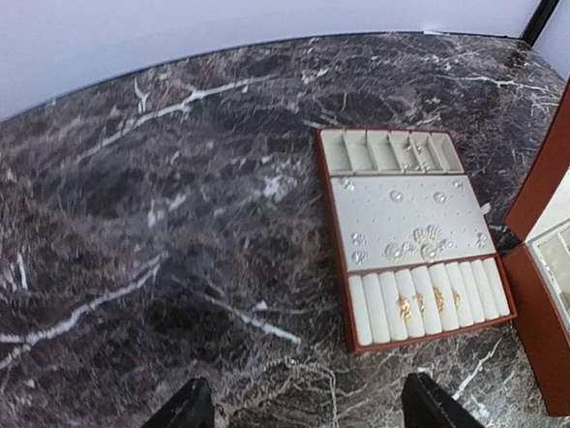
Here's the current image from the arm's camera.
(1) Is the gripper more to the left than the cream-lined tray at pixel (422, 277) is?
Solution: yes
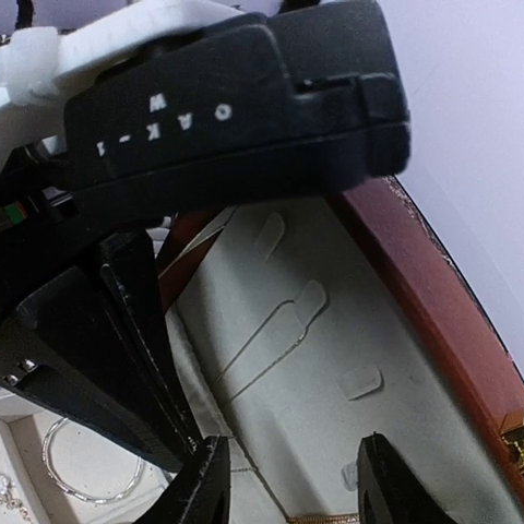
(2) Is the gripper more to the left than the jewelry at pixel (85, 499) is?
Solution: no
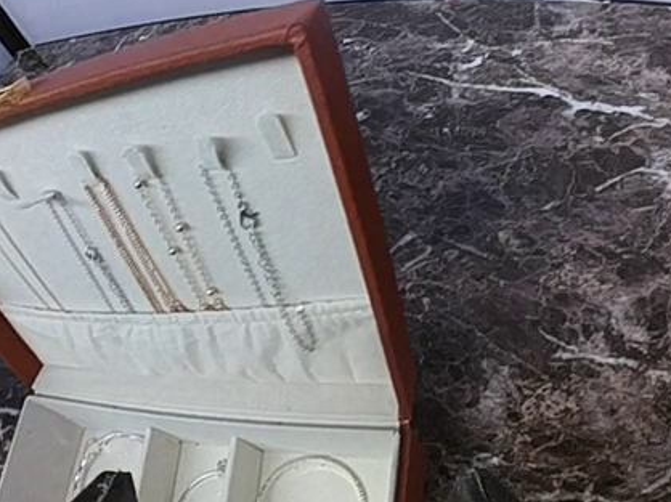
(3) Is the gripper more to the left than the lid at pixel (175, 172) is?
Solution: no
